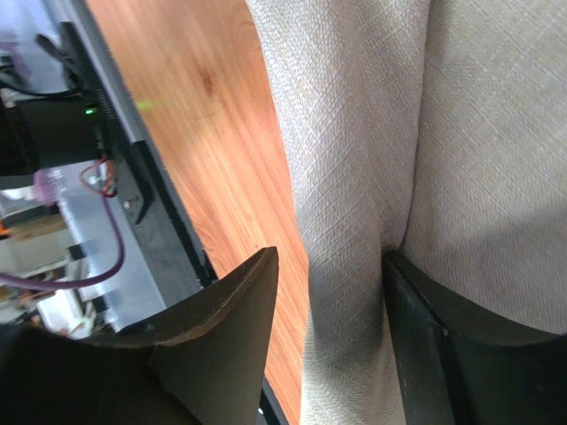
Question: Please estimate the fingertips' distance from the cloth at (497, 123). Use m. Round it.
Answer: 0.08

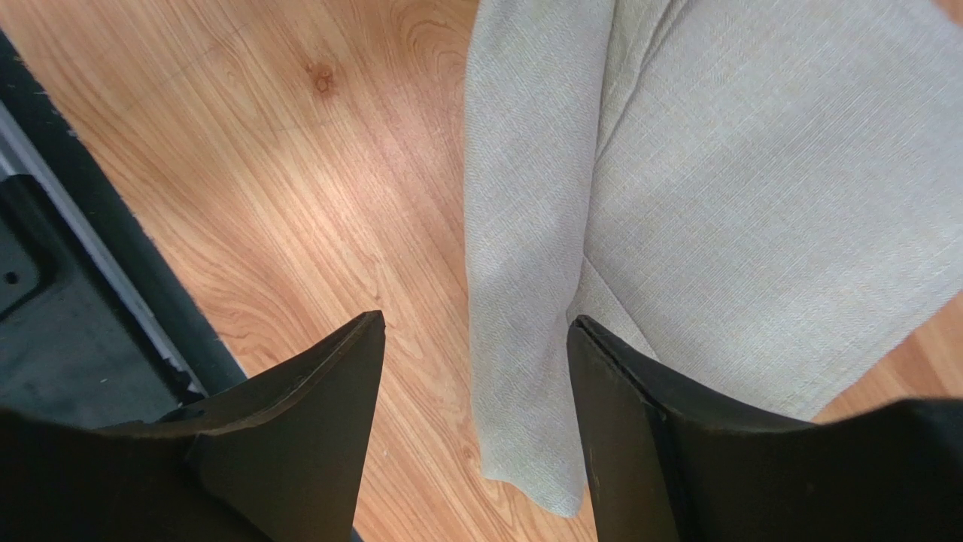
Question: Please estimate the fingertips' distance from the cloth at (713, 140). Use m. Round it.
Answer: 0.14

